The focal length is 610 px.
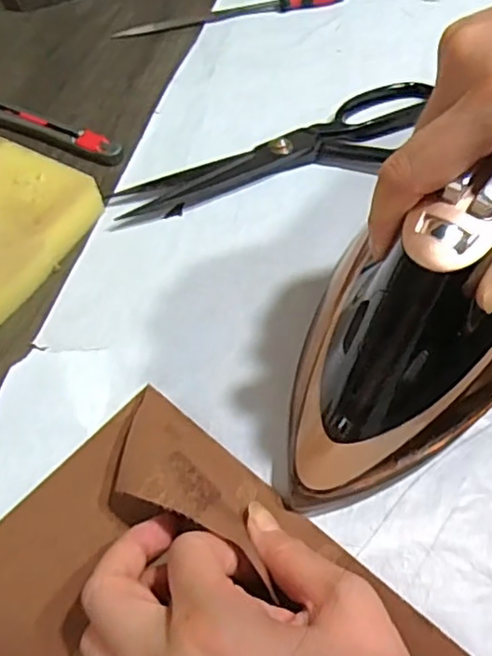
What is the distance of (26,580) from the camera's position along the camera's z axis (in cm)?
26.3

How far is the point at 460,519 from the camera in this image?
28.5 centimetres

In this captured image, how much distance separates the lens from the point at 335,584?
0.220m

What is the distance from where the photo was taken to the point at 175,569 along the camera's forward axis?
22.3 centimetres

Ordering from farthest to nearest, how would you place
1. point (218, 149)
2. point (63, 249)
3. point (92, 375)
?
1. point (218, 149)
2. point (63, 249)
3. point (92, 375)

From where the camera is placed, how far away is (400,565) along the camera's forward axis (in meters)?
0.271

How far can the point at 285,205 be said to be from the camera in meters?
0.393

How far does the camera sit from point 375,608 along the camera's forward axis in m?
0.213

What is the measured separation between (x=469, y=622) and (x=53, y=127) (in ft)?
1.233

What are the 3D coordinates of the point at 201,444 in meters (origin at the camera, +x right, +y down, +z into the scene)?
(-0.021, 0.054, 0.291)

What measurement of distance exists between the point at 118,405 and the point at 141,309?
0.062 meters

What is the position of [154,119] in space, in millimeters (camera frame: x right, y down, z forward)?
(-64, -145, 426)

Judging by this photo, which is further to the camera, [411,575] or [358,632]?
[411,575]

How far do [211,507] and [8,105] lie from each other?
1.040ft

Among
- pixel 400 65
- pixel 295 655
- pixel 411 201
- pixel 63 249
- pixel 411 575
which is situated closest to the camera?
pixel 295 655

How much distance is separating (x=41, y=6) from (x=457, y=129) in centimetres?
42.4

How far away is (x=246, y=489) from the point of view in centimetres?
28.0

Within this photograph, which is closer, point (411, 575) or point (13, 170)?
point (411, 575)

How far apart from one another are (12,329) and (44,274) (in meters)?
0.037

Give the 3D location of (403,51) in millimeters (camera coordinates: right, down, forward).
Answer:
(125, -218, 477)

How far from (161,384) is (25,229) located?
0.398 ft

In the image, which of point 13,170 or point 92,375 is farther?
point 13,170

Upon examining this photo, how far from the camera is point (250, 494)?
0.279 meters
